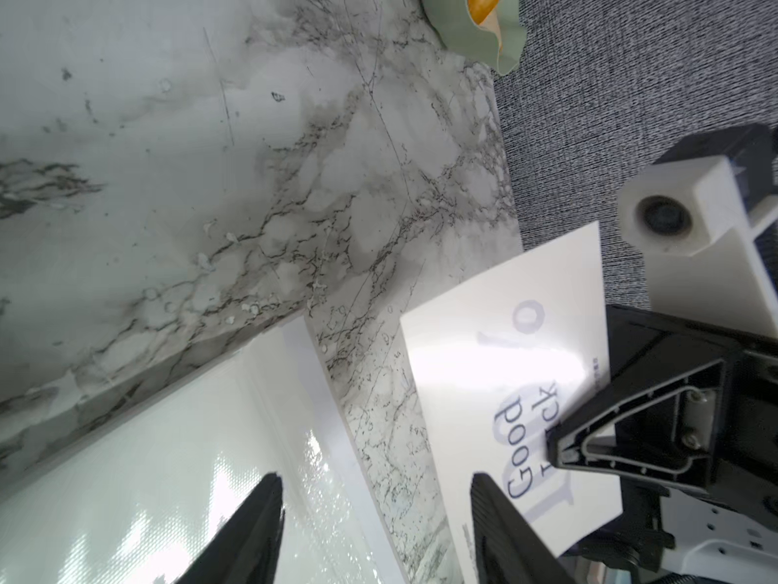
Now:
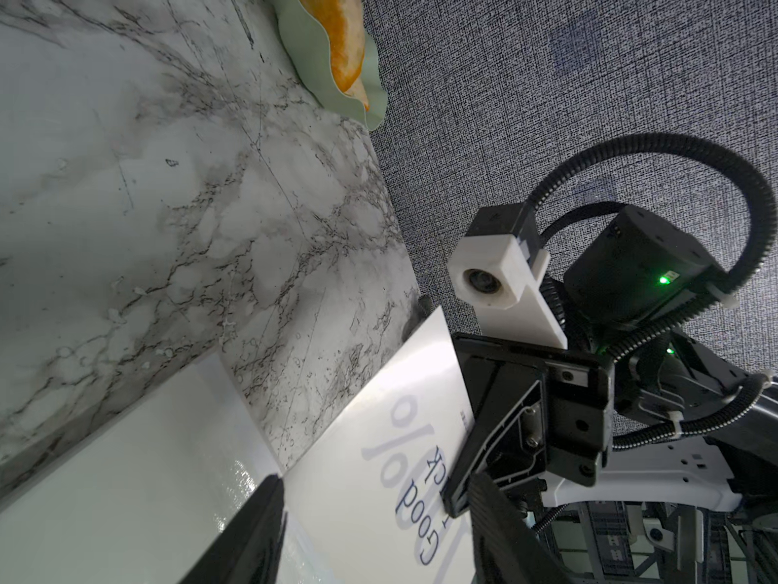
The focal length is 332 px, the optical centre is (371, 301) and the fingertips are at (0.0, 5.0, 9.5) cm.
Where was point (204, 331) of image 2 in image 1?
[293, 291]
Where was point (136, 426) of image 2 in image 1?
[216, 383]
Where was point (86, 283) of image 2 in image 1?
[178, 221]
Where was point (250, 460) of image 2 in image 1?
[325, 439]
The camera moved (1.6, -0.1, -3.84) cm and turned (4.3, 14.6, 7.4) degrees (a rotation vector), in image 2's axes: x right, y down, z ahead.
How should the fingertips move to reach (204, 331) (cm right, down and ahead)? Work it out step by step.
In image 1: (293, 291)
Lens distortion: small
Without the rotation = (293, 291) rotated by (-4.3, -14.6, -7.4) degrees = (197, 333)
Parallax in x = 197 − 204 = -7 px, too small to triangulate
Estimated depth ≈ 20.9 cm
Right of the camera = (x − centre x) × depth / focal length = (204 − 371) × 20.9 / 332 = -10.5 cm
Down from the camera = (y − centre y) × depth / focal length = (331 − 301) × 20.9 / 332 = 1.9 cm
From the fingertips = (right, down, depth) − fingertips = (-10.5, 1.9, 20.9) − (0.0, 5.0, 9.5) = (-10.5, -3.1, 11.4) cm
Would closing now pinch that exact spot? no
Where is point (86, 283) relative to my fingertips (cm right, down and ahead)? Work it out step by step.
In image 1: (178, 221)
Lens distortion: small
Without the rotation = (178, 221) rotated by (-4.3, -14.6, -7.4) degrees = (36, 269)
Parallax in x = 36 − 86 = -50 px
Pixels from centre = 36 − 371 = -335 px
Depth = (focal length × move right − pixels from centre × move ahead) / parallax = (332 × 1.6 − (-335) × (-3.84)) / (-50) = (531.2 − 1286.4) / (-50) = -755.2 / (-50) = 15.1 cm
Right of the camera ≈ -13.1 cm
Down from the camera ≈ -0.8 cm
From the fingertips = (right, down, depth) − fingertips = (-13.1, -0.8, 15.1) − (0.0, 5.0, 9.5) = (-13.1, -5.8, 5.6) cm
Would closing now pinch that exact spot? no
